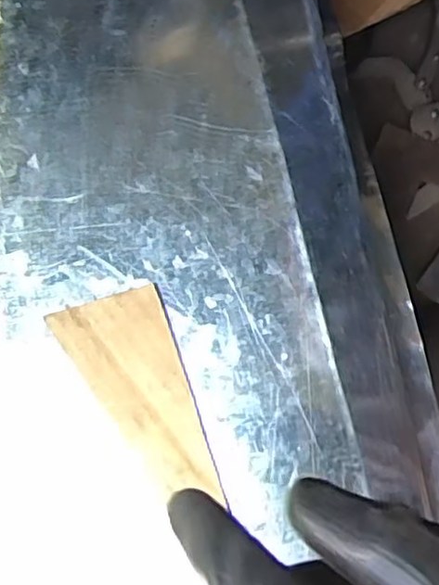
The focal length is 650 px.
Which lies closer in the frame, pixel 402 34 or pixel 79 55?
pixel 79 55

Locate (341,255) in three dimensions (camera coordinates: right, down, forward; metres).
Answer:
(0.065, -0.021, 0.340)

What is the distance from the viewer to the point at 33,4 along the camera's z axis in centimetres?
35.5

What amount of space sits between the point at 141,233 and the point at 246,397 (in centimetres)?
10.0

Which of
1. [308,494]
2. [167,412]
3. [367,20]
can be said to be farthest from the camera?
[367,20]

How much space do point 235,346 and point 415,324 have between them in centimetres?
11.0

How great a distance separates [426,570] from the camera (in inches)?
7.62

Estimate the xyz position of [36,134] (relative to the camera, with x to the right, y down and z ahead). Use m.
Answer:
(-0.098, -0.087, 0.351)

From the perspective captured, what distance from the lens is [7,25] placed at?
356mm

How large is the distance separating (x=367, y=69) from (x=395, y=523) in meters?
0.49

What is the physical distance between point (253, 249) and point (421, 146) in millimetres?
315

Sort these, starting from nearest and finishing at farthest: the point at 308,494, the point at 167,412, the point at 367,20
the point at 308,494, the point at 167,412, the point at 367,20

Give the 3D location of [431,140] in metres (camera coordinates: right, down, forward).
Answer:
(0.196, -0.142, 0.575)

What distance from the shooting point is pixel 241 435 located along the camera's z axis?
1.098 ft

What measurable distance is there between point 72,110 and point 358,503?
0.25 meters

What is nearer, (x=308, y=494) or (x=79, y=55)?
(x=308, y=494)

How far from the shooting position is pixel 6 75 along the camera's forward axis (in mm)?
353

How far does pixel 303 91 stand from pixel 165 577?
44.9 cm

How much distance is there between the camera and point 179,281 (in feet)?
1.11

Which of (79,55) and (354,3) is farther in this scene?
(354,3)

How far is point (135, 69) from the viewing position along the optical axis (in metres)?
0.35

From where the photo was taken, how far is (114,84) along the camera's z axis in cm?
34.7

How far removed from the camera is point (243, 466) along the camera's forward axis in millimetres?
334
